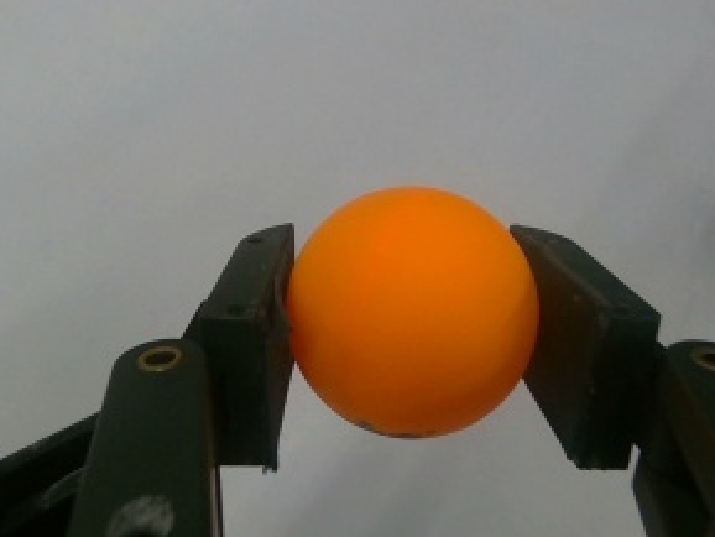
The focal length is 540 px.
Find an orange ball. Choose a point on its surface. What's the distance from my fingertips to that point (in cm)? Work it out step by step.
Where the fingertips would meet: pixel (394, 272), depth ≈ 11.2 cm
Orange ball: pixel (414, 305), depth ≈ 8.1 cm
Ahead = object depth - fingertip depth = 8.1 - 11.2 = -3.1 cm
Right of the fingertips ≈ 0.0 cm
Down from the fingertips ≈ 0.4 cm
Straight-line distance = √(ahead² + right² + down²) = √((-3.1)² + 0.0² + 0.4²) = 3.1 cm
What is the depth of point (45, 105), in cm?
24.0
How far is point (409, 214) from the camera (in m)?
0.089
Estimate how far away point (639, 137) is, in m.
0.282
